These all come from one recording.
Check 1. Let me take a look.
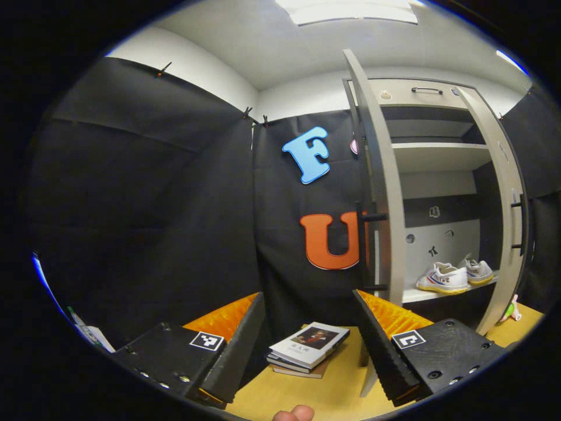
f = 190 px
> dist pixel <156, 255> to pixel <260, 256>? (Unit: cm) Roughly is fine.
44
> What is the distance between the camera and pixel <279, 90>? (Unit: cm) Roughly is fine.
132
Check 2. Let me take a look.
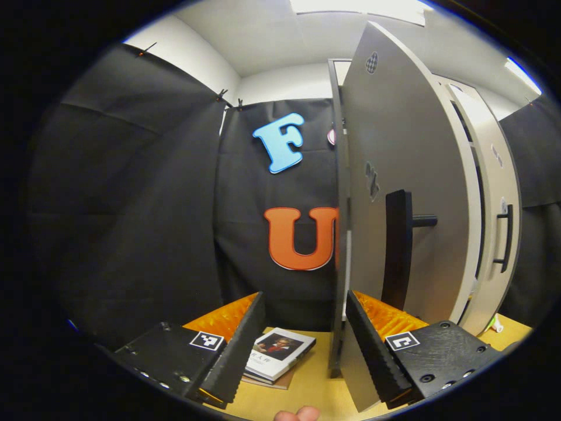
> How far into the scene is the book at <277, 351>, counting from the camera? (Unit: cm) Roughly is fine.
32
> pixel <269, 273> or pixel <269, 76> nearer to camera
pixel <269, 273>
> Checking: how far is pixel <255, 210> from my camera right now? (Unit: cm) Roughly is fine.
69
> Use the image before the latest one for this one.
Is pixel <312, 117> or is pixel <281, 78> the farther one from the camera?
pixel <281, 78>
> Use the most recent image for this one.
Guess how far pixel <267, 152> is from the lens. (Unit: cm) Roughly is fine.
72
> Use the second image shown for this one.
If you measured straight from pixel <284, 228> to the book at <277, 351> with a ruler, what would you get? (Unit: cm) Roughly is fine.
46
